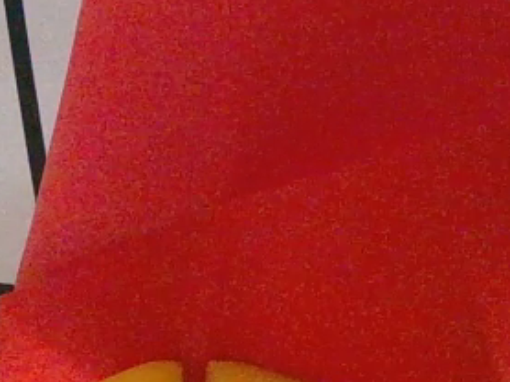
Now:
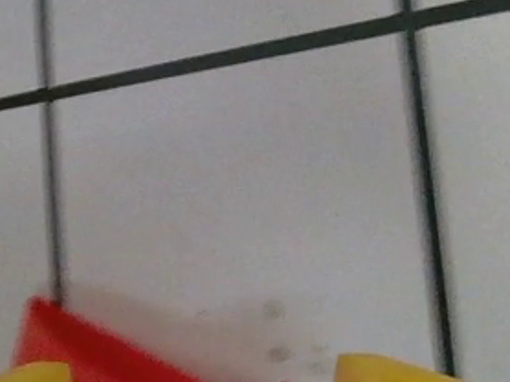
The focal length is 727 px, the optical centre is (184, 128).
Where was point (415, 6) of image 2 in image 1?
out of view
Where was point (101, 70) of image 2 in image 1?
out of view
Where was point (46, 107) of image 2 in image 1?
out of view
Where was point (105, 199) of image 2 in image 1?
out of view
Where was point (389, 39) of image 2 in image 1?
out of view
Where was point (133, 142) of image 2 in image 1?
out of view
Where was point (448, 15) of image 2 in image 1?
out of view
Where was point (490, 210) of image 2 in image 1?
out of view
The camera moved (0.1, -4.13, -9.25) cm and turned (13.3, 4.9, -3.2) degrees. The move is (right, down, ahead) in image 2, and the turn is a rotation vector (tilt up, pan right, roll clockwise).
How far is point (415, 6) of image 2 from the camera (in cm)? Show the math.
Match in image 1: out of view, so can't triangulate
Depth by eye ≈ 15.0 cm
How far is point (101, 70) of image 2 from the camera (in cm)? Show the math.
Match in image 1: out of view, so can't triangulate
Depth by eye ≈ 19.2 cm
